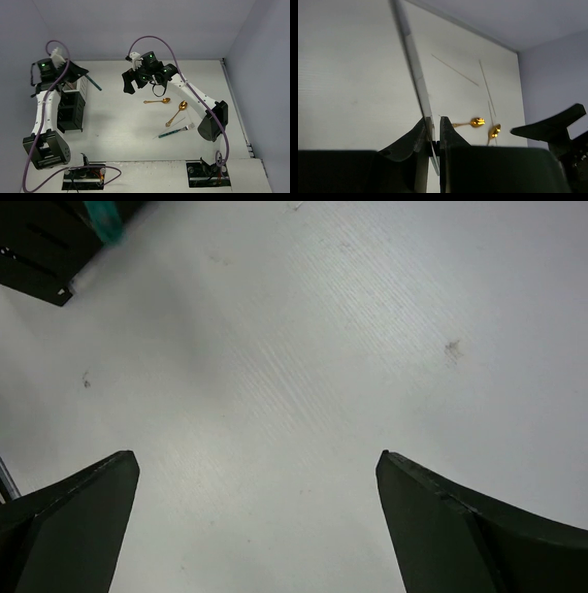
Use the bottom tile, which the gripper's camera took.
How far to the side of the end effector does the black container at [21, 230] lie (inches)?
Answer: My estimate is 7.8 in left.
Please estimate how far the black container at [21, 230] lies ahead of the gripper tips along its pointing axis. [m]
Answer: About 0.247 m, forward only.
